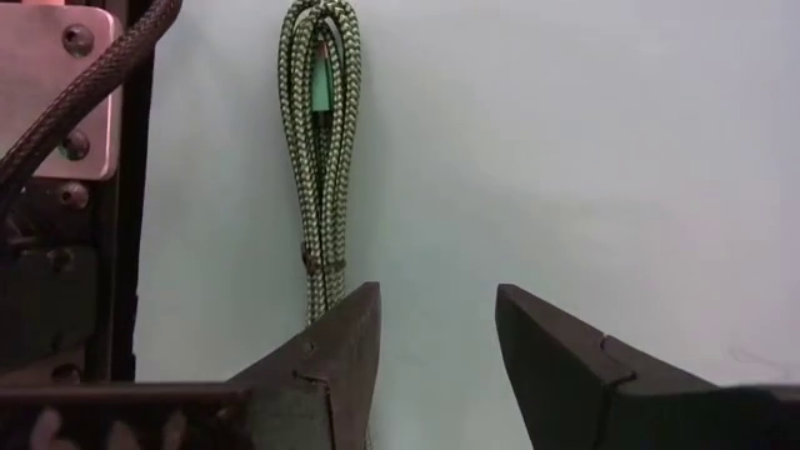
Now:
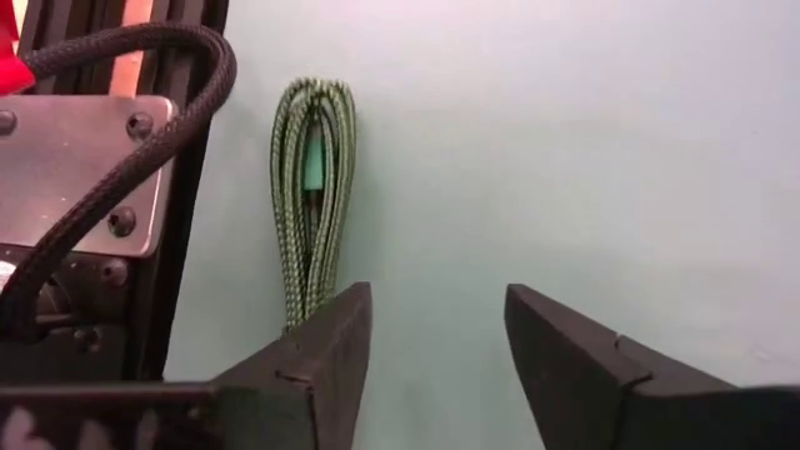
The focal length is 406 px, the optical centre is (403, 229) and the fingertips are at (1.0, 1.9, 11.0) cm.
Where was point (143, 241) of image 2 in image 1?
[101, 165]
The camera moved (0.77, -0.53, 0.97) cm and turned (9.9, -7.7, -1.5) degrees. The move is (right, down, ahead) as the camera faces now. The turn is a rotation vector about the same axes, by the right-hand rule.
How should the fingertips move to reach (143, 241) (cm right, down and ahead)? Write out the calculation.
Match in image 1: (101, 165)
Lens distortion: small
With the camera's turn undone = (101, 165) rotated by (-9.9, 7.7, 1.5) degrees = (182, 232)
Disparity in x = 182 − 143 = 39 px
Pixels from centre = 182 − 403 = -221 px
Depth = (focal length × move right − pixels from centre × move ahead) ÷ disparity = (406 × 0.77 − (-221) × 0.97) ÷ 39 = (312.62 − (-214.37)) ÷ 39 = 526.99 ÷ 39 = 13.5 cm
Right of the camera ≈ -8.8 cm
Down from the camera ≈ 0.4 cm
From the fingertips = (right, down, depth) − fingertips = (-8.8, 0.4, 13.5) − (1.0, 1.9, 11.0) = (-9.8, -1.5, 2.5) cm
Would closing now pinch that exact spot? no
